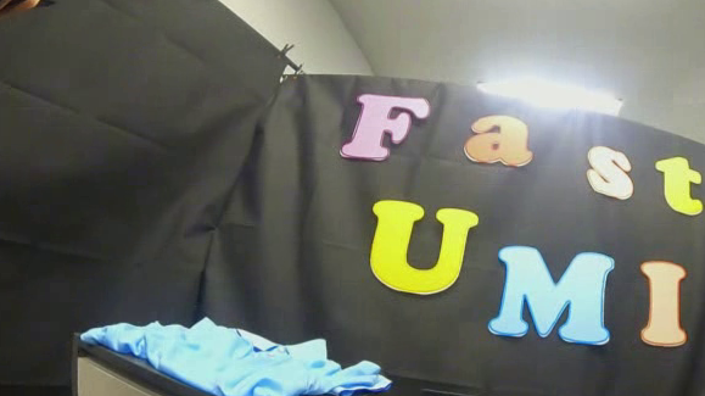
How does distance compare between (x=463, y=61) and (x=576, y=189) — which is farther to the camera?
(x=463, y=61)

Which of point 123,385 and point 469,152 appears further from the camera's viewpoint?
point 469,152

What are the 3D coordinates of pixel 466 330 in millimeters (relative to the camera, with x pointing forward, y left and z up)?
(1033, -320, -427)

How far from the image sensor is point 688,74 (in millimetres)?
2037

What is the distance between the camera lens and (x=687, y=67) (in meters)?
1.986

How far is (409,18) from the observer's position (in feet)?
8.436

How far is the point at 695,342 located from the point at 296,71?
1.879m

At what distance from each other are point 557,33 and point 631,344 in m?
2.388

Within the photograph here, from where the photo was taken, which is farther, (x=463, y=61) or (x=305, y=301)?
(x=463, y=61)

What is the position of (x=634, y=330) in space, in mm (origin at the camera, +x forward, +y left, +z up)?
(889, -821, -404)

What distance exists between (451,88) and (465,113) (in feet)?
0.518

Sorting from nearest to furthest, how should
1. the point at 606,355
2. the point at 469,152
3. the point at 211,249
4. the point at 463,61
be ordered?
the point at 606,355 → the point at 211,249 → the point at 469,152 → the point at 463,61

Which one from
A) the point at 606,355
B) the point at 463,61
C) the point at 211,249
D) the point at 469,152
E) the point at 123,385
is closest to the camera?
the point at 123,385

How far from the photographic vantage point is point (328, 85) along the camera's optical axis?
152.0 centimetres

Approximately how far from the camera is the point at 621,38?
208.1 cm

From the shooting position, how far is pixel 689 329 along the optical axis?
835mm

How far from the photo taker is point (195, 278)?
109.7 cm

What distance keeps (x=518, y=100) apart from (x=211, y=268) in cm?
127.0

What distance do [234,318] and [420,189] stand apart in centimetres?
73.8

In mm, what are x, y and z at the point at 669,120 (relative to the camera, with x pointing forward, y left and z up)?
(2539, -2475, 986)

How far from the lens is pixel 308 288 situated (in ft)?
3.797

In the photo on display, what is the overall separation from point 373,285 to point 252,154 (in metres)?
0.646

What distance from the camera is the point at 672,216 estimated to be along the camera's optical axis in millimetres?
1051
